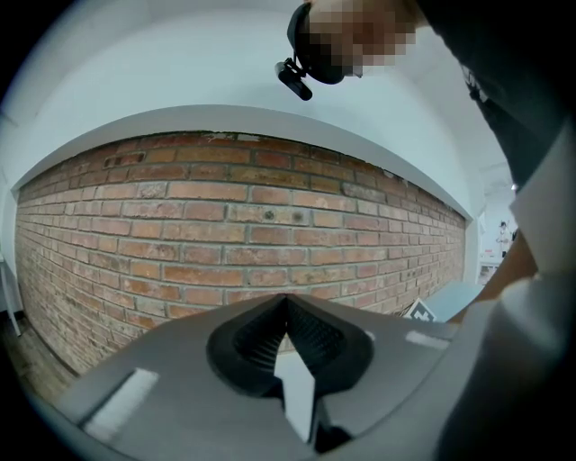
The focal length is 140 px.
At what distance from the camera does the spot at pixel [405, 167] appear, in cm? The depth is 40.8 centimetres.
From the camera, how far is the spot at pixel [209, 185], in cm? Around 32.7 centimetres.
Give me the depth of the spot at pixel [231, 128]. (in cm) That's 29.1 centimetres.
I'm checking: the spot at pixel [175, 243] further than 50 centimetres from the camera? no
